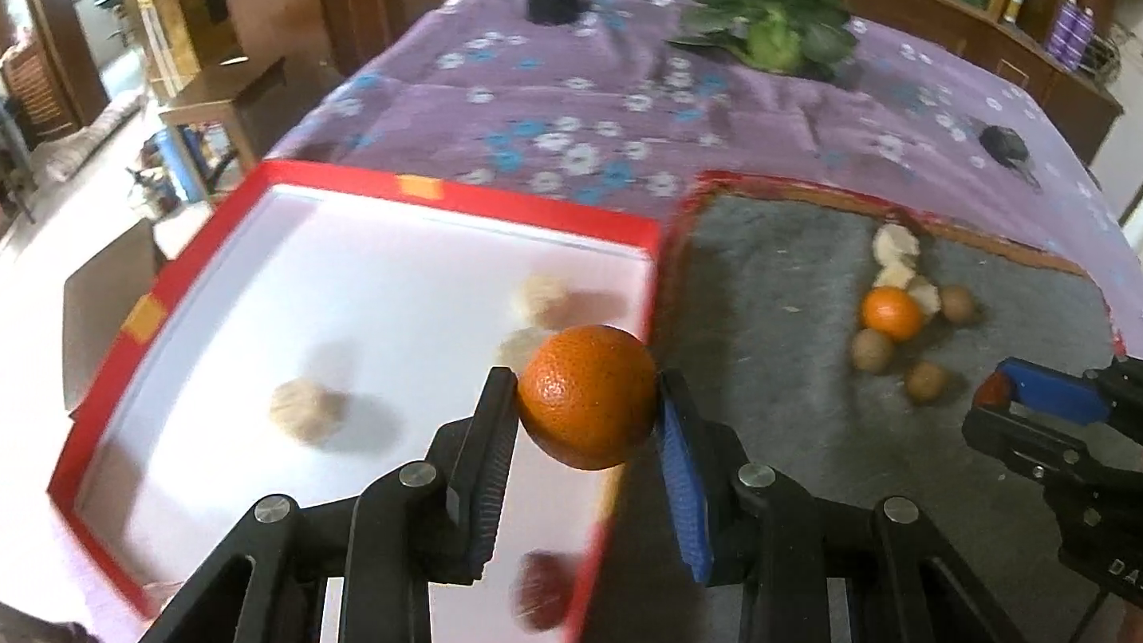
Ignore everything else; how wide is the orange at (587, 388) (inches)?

It measures about 1.2 inches.

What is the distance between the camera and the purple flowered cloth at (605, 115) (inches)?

I'd say 14.0 inches.

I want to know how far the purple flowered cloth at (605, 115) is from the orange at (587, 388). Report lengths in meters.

Roughly 0.292 meters.

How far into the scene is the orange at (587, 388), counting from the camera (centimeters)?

About 10.0 centimeters from the camera.

